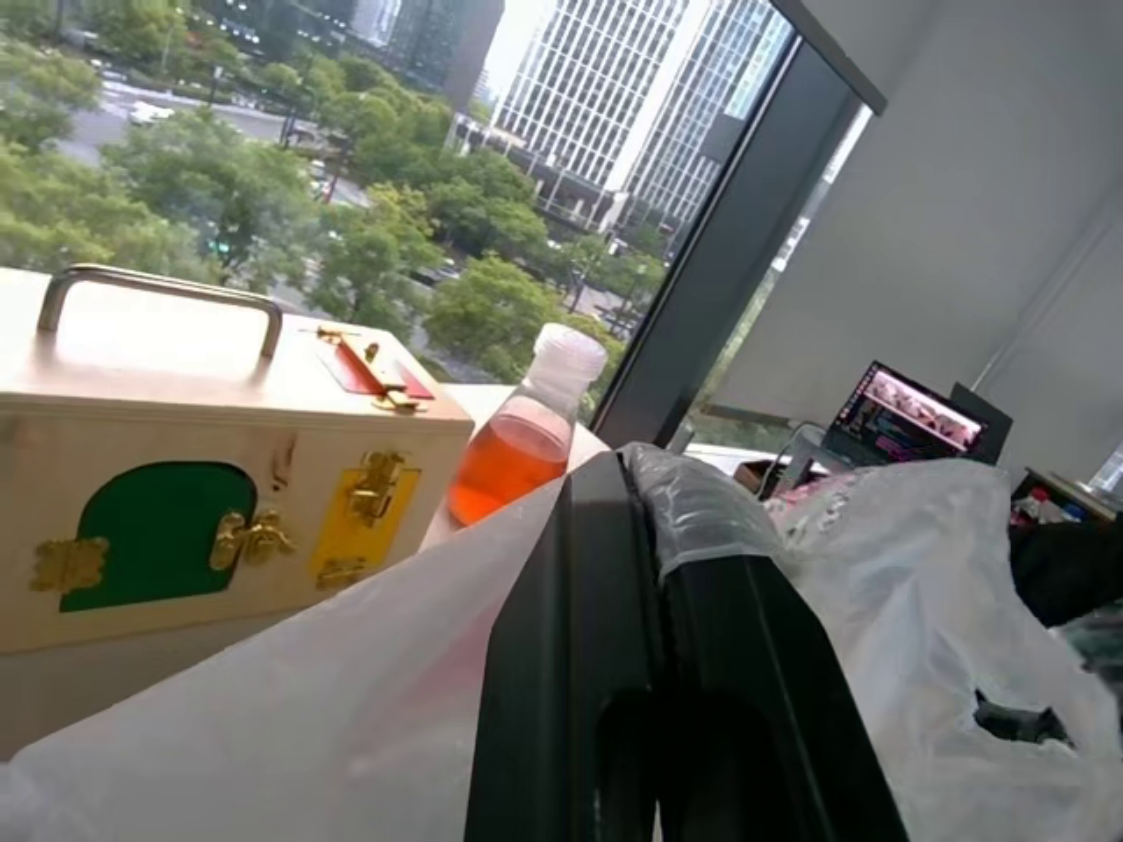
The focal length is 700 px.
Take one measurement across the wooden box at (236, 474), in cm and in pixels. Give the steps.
True span: about 15.3 cm
Endpoints: (236, 292), (236, 616)
Apparent span = 616 - 292 = 324 px
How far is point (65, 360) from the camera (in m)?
0.25
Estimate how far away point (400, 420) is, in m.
0.34
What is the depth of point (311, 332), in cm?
37.2
